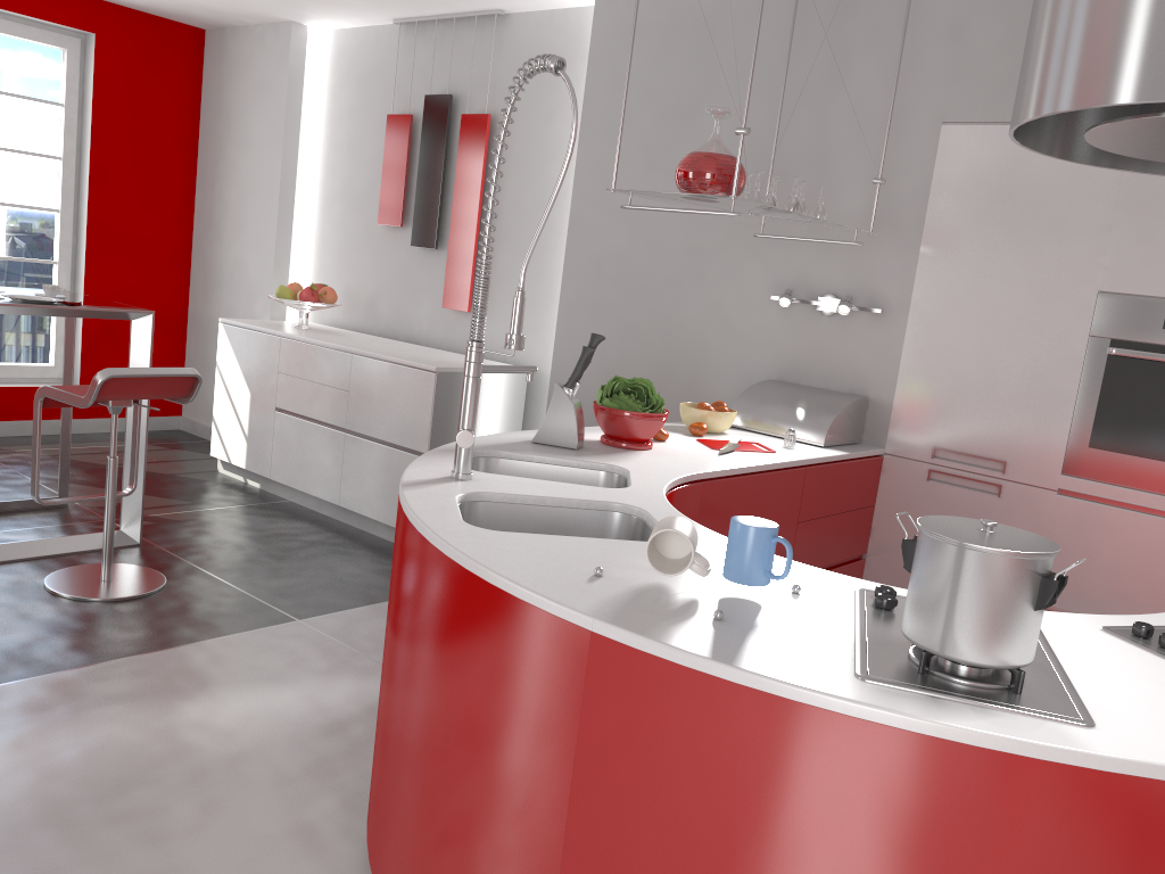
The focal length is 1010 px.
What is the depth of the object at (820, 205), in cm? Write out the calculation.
Endpoints: (821, 186), (821, 221)
True span ≈ 12.0 cm
Span in pixels = 221 − 186 = 35 px
Depth = focal length × true span ÷ span in pixels = 1010 × 12.0 ÷ 35 = 346.3 cm
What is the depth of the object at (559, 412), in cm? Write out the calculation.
Endpoints: (558, 383), (558, 447)
True span ≈ 18.0 cm
Span in pixels = 447 − 383 = 64 px
Depth = focal length × true span ÷ span in pixels = 1010 × 18.0 ÷ 64 = 284.1 cm
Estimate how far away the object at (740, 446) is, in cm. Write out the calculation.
Endpoints: (700, 443), (772, 448)
True span ≈ 23.3 cm
Span in pixels = √((772 − 700)² + (448 − 443)²) = 72 px
Depth = focal length × true span ÷ span in pixels = 1010 × 23.3 ÷ 72 = 326.8 cm
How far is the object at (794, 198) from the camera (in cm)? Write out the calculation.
Endpoints: (802, 180), (793, 213)
True span ≈ 11.2 cm
Span in pixels = √((802 − 793)² + (213 − 180)²) = 34 px
Depth = focal length × true span ÷ span in pixels = 1010 × 11.2 ÷ 34 = 332.7 cm
